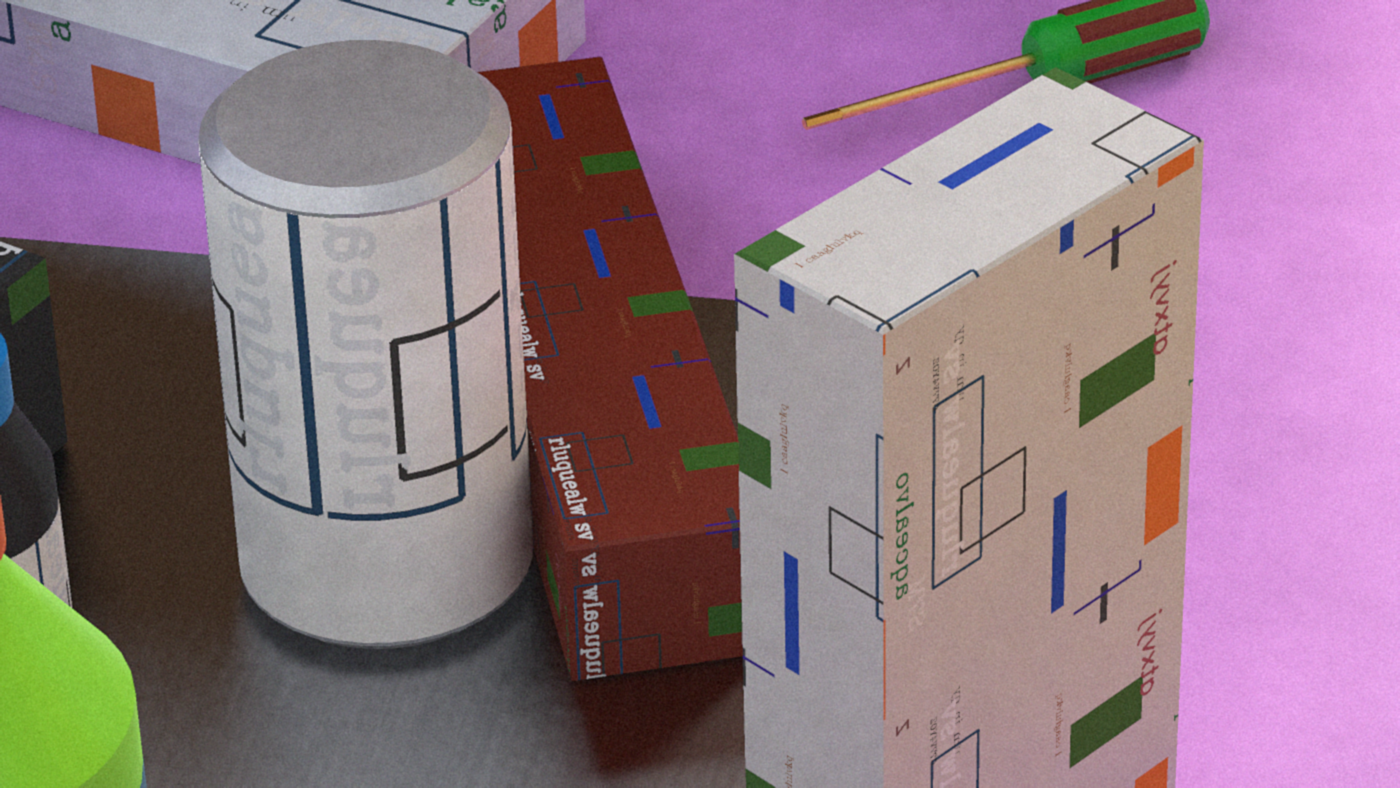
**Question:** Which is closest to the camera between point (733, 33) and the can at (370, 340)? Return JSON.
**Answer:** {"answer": "can at (370, 340)"}

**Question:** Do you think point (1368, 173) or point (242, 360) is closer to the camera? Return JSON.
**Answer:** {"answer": "point (242, 360)"}

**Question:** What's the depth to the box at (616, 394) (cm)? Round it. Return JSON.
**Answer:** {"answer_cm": 110}

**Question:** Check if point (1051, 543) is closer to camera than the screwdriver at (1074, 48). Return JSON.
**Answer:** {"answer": true}

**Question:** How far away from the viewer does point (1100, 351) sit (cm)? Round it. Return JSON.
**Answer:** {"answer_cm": 94}

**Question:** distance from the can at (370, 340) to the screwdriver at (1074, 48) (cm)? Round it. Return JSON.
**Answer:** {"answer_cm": 29}

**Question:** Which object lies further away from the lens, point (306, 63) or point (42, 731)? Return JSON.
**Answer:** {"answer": "point (306, 63)"}

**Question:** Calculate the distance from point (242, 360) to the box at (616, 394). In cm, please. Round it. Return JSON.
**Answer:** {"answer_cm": 9}

